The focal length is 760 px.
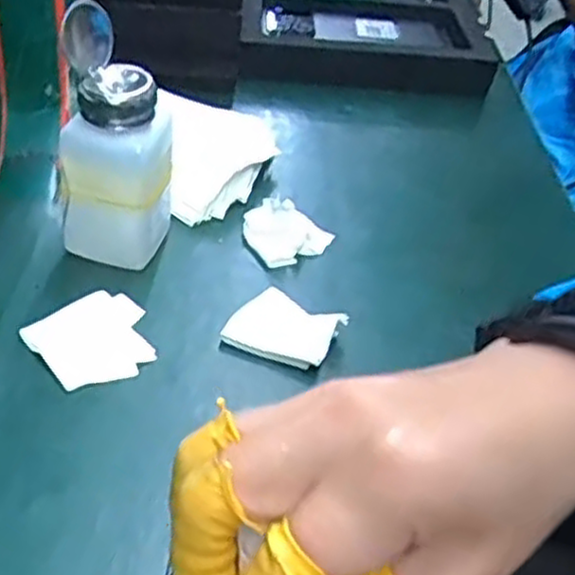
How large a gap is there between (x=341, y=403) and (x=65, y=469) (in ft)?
0.555

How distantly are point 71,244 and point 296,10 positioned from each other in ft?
1.323

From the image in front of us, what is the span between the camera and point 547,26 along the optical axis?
3.013 feet

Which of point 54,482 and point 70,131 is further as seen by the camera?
point 70,131

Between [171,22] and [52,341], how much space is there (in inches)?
12.16

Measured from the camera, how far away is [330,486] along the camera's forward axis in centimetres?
19.1

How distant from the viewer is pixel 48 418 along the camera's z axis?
34.3 centimetres

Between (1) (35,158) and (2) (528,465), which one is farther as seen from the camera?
(1) (35,158)

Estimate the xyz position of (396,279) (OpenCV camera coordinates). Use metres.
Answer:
(0.065, -0.003, 0.478)

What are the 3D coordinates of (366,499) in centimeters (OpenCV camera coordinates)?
(1.9, 5.3, 18.8)

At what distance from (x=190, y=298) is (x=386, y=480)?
0.252m

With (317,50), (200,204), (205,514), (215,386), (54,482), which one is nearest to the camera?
(205,514)

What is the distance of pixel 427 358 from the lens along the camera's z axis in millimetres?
432

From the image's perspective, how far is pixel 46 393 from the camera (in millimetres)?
355

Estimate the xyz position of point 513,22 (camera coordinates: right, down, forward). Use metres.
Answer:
(0.243, -0.286, 0.915)

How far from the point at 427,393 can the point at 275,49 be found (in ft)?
1.619

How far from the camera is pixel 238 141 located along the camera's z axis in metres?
0.562

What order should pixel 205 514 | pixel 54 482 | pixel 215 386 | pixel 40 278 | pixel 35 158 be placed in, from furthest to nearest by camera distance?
pixel 35 158, pixel 40 278, pixel 215 386, pixel 54 482, pixel 205 514

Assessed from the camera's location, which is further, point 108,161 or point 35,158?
point 35,158

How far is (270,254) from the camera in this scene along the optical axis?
18.32 inches

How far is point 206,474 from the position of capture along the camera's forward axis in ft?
0.658

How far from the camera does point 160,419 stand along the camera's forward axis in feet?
1.186

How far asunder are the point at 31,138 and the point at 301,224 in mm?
179
